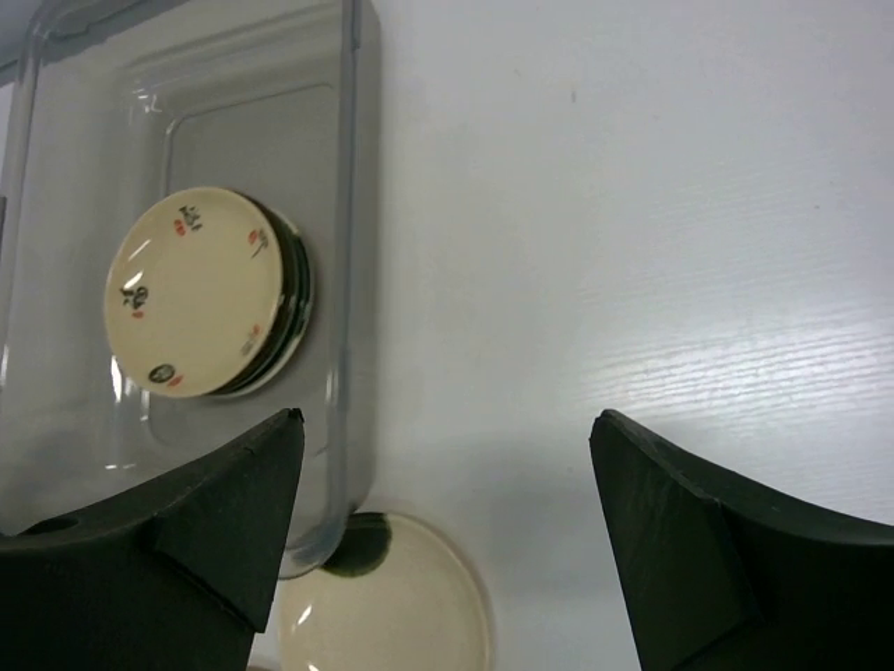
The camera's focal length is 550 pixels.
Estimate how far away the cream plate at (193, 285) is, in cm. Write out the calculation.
Real span ≈ 14.8 cm
Edges: (140, 385), (246, 199)
Span in pixels = √((246 - 140)² + (385 - 199)²) = 214 px
Depth = focal length · real span / span in pixels = 550 · 14.8 / 214 = 38.0 cm
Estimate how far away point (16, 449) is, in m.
0.49
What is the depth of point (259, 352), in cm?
36.3
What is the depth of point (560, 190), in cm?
36.2
